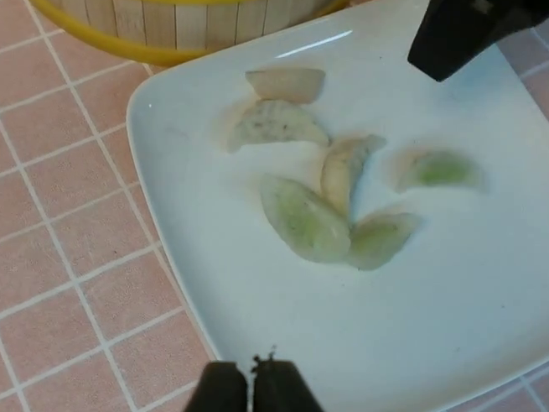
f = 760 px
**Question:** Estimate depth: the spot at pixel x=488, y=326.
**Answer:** 416 mm

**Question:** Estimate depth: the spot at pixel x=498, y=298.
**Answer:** 423 mm

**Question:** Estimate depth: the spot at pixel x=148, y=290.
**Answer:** 405 mm

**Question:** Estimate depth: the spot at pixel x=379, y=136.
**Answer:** 453 mm

